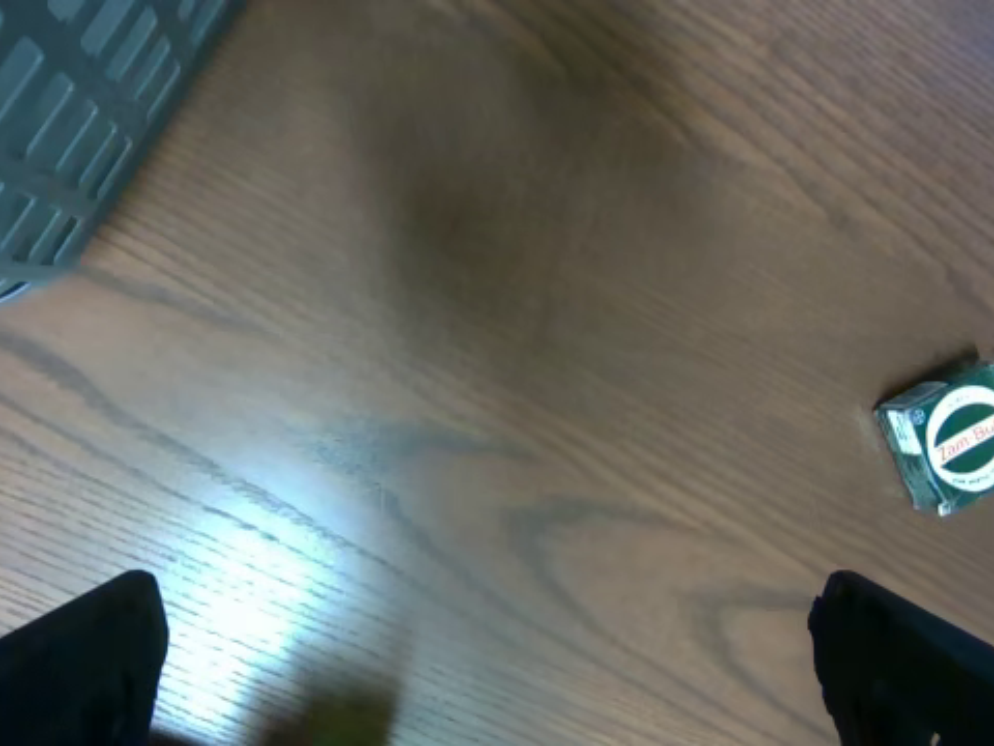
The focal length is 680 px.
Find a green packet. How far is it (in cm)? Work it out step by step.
Pixel: (959, 444)
Edge pixels: (934, 382), (982, 497)
Size in the image = √((982 − 934)² + (497 − 382)²) = 125 px
Physical size ≈ 6.7 cm
Distance = focal length × physical size ÷ size in the image = 680 × 6.7 ÷ 125 = 36.4 cm
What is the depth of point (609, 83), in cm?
34.4
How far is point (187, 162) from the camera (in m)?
0.31
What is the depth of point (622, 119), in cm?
34.5
